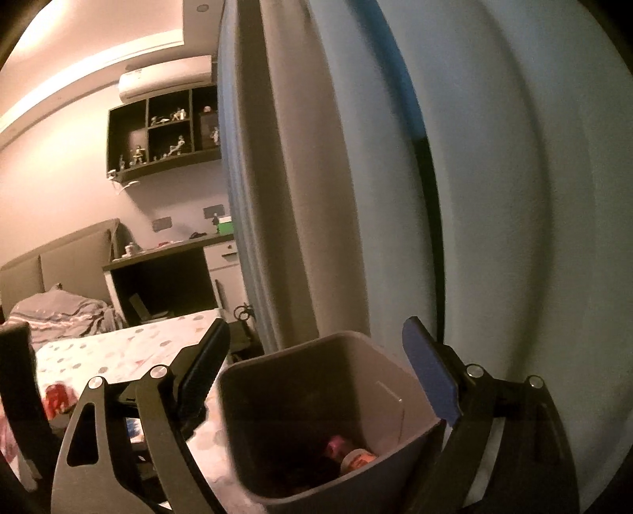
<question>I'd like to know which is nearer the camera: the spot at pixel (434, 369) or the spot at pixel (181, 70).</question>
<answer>The spot at pixel (434, 369)</answer>
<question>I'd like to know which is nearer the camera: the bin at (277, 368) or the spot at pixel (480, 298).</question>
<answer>The spot at pixel (480, 298)</answer>
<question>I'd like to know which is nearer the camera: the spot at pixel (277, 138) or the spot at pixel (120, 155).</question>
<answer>The spot at pixel (277, 138)</answer>
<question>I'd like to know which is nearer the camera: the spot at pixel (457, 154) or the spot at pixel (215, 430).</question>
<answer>The spot at pixel (457, 154)</answer>
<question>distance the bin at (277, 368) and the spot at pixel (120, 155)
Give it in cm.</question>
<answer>~208.2 cm</answer>
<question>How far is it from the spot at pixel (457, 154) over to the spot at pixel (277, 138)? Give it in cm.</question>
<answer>~37.2 cm</answer>
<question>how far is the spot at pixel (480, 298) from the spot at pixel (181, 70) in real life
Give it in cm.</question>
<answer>~239.7 cm</answer>
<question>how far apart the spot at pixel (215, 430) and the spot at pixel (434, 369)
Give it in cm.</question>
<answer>~29.8 cm</answer>
